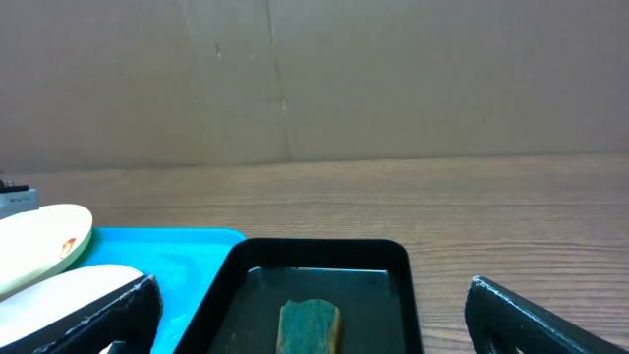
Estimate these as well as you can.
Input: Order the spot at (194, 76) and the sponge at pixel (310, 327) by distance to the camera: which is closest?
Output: the sponge at pixel (310, 327)
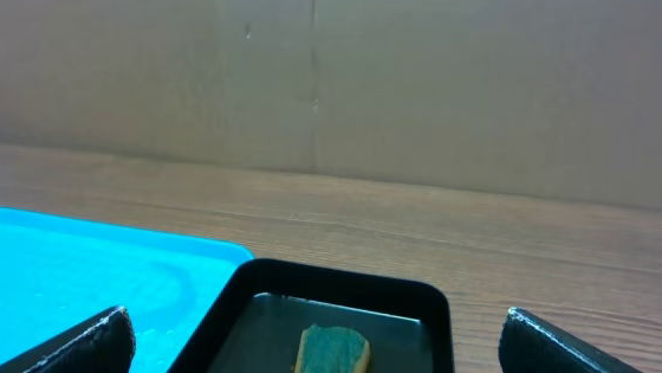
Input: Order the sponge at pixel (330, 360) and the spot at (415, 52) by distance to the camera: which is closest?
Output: the sponge at pixel (330, 360)
